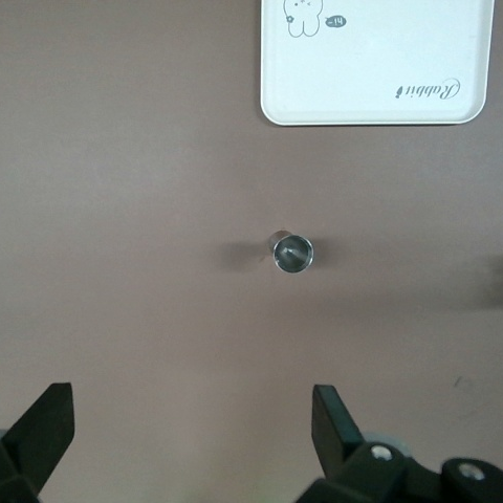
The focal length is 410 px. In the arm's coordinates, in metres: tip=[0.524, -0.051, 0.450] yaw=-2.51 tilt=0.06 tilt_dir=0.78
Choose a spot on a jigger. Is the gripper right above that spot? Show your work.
Jigger: pixel (291, 254)
Going straight down, the gripper lands at: (230, 267)
Gap right in the picture ≈ 0.079 m
Gap up in the picture ≈ 0.030 m
Picture right, in the arm's axes = (cos(yaw), sin(yaw)) = (cos(-2.51), sin(-2.51)) = (-0.807, -0.590)
Picture up, in the arm's axes = (-sin(yaw), cos(yaw)) = (0.590, -0.807)
Move = gap right × picture right + gap up × picture up = 0.079 × (-0.807, -0.590) + 0.030 × (0.590, -0.807) = (-0.046, -0.071) m
Goal = tip + move = (0.524, -0.051) + (-0.046, -0.071) = (0.478, -0.122) m
Distance to move = √((-0.046)² + (-0.071)²) = 0.085 m
Lined up (within 0.02 m)? 0.085 ≥ 0.02, so no
